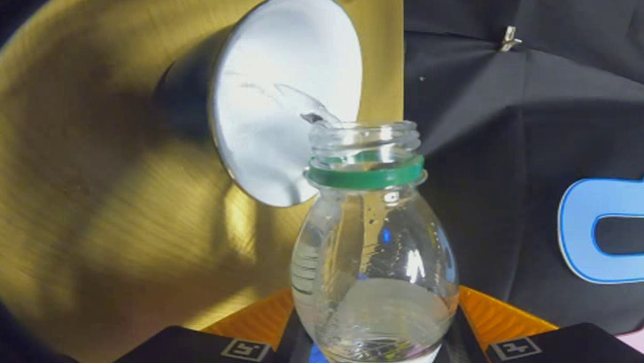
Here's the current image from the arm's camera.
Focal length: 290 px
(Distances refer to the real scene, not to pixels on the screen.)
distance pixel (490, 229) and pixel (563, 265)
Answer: 170 mm
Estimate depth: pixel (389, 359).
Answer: 90 mm
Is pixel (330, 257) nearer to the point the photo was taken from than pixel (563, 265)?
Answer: yes
